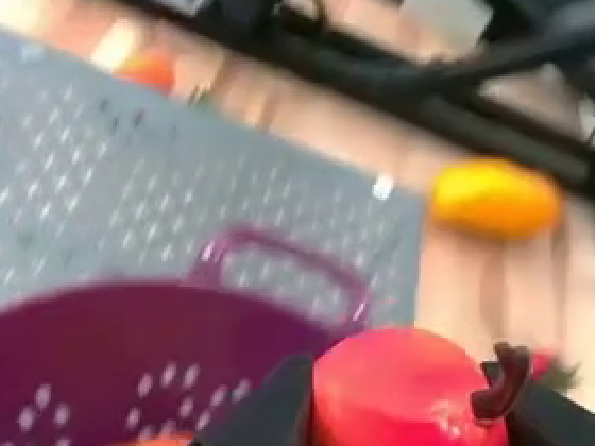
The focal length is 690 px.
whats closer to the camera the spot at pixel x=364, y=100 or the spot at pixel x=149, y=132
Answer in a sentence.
The spot at pixel x=149, y=132 is nearer.

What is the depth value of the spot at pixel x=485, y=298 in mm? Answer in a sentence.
That's 508 mm.

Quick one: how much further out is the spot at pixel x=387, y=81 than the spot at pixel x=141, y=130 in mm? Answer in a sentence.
Depth difference is 277 mm.

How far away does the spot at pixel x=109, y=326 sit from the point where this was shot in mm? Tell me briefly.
Maybe 182 mm.

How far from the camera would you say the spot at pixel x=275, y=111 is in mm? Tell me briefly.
Roughly 559 mm from the viewpoint.

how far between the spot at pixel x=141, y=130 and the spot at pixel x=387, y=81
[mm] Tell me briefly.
Roughly 322 mm in a straight line.

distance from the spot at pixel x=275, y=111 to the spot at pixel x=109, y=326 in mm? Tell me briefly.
About 395 mm, straight-line.

